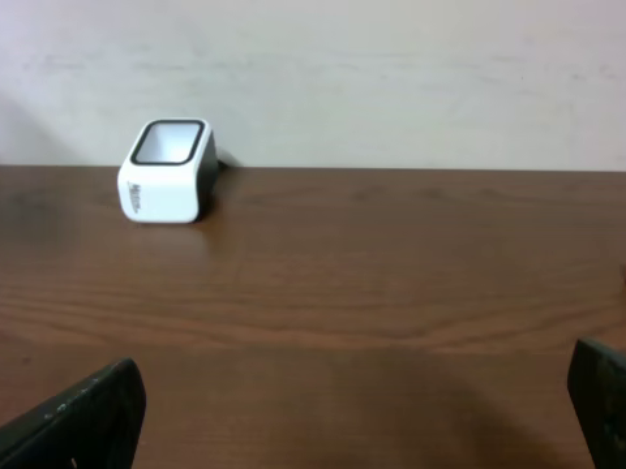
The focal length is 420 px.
[request] Which direction, left or right, aligns the end effector with the white barcode scanner at column 167, row 176?
[reply] left
[request] How much reach is still needed along the approach axis to get level with the white barcode scanner at column 167, row 176?
[reply] 36.4 cm
